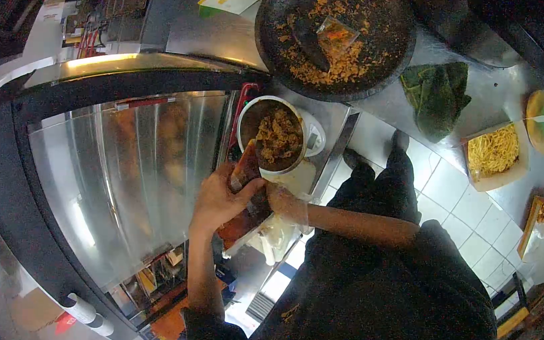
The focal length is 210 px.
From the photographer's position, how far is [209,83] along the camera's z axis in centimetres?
38.0

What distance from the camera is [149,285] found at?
692 mm

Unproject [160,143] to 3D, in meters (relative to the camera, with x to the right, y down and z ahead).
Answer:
(-0.236, -0.058, 0.389)

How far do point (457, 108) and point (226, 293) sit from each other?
3.550 feet

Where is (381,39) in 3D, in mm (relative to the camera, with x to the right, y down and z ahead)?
(220, -262, 308)

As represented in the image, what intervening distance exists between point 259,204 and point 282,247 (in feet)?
1.105

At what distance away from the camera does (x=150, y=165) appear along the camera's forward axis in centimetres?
39.0

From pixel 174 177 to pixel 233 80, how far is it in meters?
0.257

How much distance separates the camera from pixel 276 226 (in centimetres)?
63.5

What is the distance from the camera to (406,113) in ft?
1.215

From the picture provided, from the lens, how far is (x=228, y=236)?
1.168ft

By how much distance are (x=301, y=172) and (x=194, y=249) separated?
13.52 inches

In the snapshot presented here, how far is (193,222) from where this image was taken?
1.055 ft

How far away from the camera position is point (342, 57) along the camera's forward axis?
36.3 cm

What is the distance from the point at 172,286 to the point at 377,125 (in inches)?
57.58

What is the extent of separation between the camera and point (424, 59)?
306 millimetres

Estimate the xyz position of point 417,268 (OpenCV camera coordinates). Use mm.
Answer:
(246, 163, 251)

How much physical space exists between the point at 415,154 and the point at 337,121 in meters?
0.526
